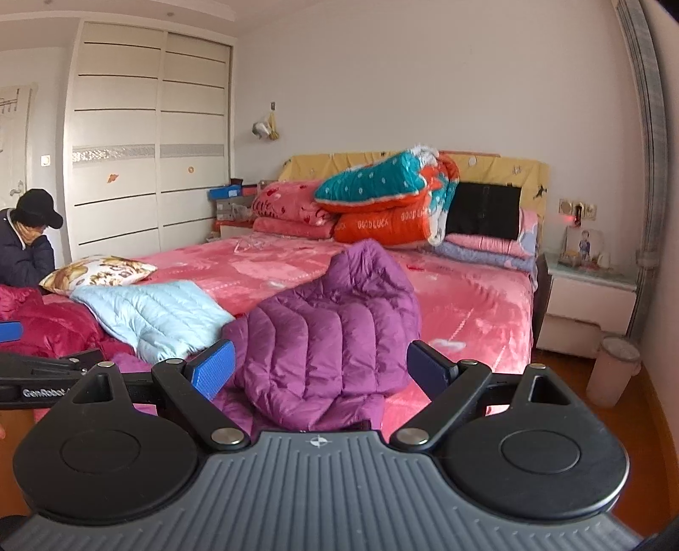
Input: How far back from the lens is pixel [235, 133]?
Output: 242.8 cm.
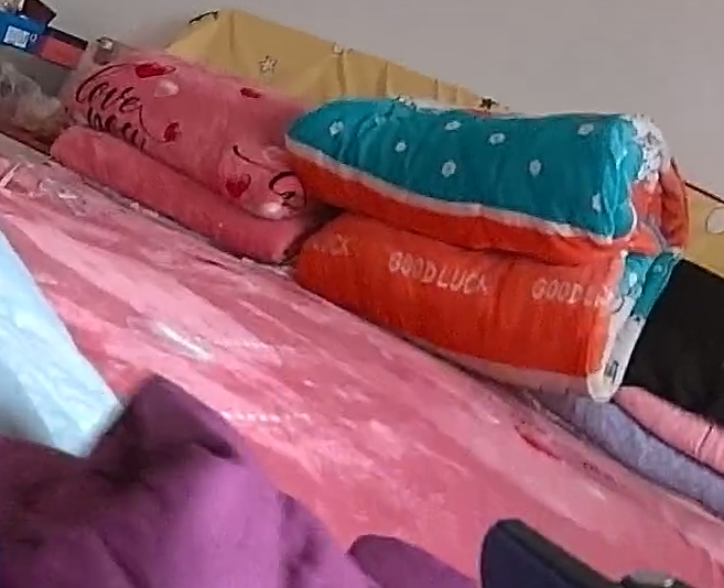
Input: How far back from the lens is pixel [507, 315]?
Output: 124.9 cm.
